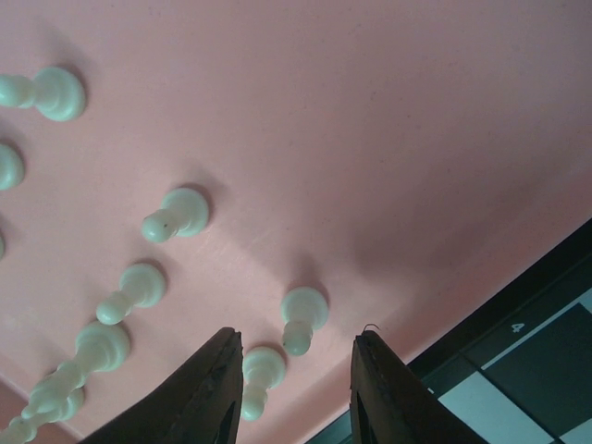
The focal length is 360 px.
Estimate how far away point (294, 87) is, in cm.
10.3
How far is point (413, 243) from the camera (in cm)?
11.0
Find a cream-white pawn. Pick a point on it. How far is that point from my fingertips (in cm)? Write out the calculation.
Where the fingertips would meet: at (300, 349), depth ≈ 9.5 cm
Cream-white pawn: at (56, 92), depth ≈ 10.6 cm
Forward = object depth - fingertip depth = 10.6 - 9.5 = 1.1 cm
Right of the fingertips ≈ -7.2 cm
Down from the fingertips ≈ -7.2 cm
Straight-line distance = √(forward² + right² + down²) = √(1.1² + (-7.2)² + (-7.2)²) = 10.2 cm
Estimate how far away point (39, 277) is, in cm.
13.5
